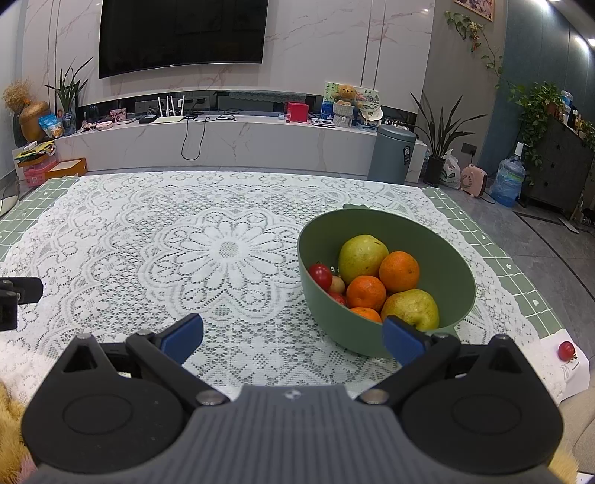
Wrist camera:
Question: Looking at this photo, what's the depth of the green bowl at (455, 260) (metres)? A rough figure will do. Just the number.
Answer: 0.29

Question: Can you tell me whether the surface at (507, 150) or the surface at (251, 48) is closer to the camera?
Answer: surface at (251, 48)

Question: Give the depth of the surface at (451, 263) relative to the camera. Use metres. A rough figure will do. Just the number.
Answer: 0.30

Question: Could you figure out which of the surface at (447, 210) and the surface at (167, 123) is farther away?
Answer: surface at (167, 123)

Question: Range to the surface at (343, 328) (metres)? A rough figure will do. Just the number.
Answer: 0.23

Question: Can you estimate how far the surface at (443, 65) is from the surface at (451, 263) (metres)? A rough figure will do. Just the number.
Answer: 2.16

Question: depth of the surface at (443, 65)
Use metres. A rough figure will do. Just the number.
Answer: 1.57

